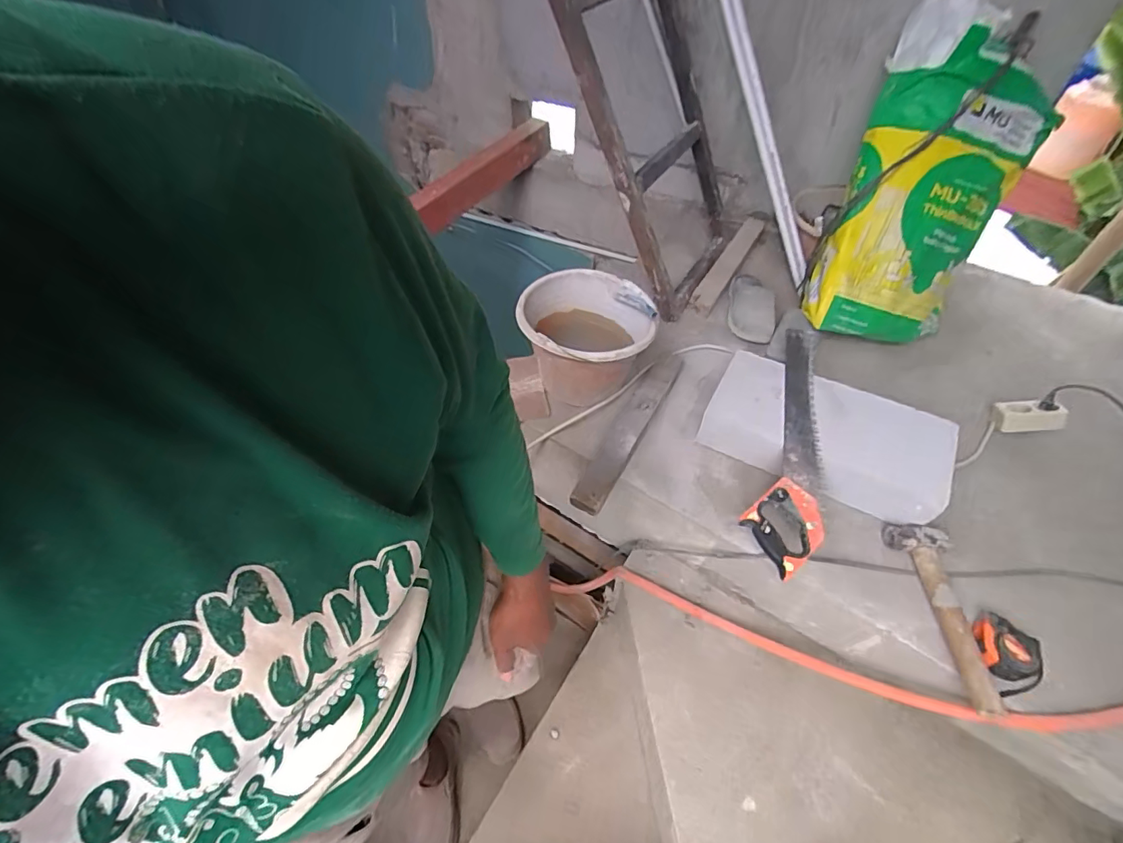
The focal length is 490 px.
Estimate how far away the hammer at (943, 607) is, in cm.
78.5
